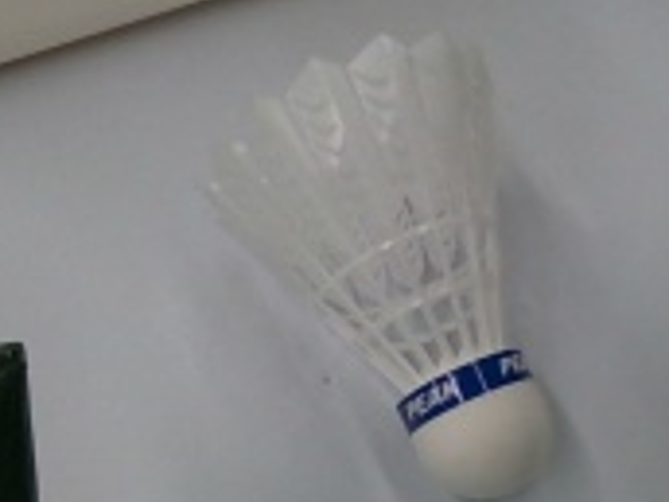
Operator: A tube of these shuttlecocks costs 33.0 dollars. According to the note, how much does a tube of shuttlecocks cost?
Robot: 33.0 dollars
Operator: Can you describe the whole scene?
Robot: A white shuttlecock with a rounded base and a blue band with white lettering lies on a plain, pale grey surface. A dark object pokes in at the lower left edge, and part of a cream-coloured object shows in the top left corner.
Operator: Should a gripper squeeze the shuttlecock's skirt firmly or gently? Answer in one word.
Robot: Gently
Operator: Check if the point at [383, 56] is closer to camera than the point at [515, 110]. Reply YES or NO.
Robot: YES
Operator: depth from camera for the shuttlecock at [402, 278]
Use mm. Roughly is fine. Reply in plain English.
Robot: The estimated depth of the shuttlecock at [402, 278] from the camera is 152 millimeters.
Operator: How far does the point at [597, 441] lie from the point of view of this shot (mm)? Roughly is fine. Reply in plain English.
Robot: The distance between the lens and the point at [597, 441] is 164 millimeters.
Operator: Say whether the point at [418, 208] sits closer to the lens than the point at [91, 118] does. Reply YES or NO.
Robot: YES
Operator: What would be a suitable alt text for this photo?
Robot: A white shuttlecock with a blue band lies on a pale grey surface.
